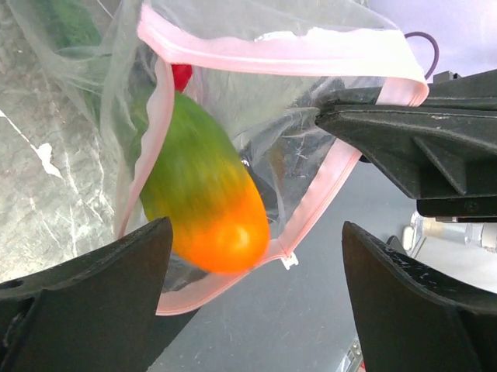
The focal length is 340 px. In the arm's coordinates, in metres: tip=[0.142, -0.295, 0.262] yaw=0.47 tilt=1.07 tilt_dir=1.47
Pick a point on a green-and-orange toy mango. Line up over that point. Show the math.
Green-and-orange toy mango: at (199, 191)
Where the gripper would land: (230, 222)
Gap right in the picture ≈ -0.011 m
Gap up in the picture ≈ 0.014 m
Picture right, in the arm's axes = (cos(yaw), sin(yaw)) = (cos(0.47), sin(0.47)) = (0.892, 0.453)
Picture up, in the arm's axes = (-sin(yaw), cos(yaw)) = (-0.453, 0.892)
Move = gap right × picture right + gap up × picture up = -0.011 × (0.892, 0.453) + 0.014 × (-0.453, 0.892) = (-0.016, 0.008) m
Goal = tip + move = (0.142, -0.295) + (-0.016, 0.008) = (0.126, -0.287) m
Length of the move = √((-0.016)² + 0.008²) = 0.018 m
Lined up before moving (within 0.02 m)? 0.018 < 0.02, so yes
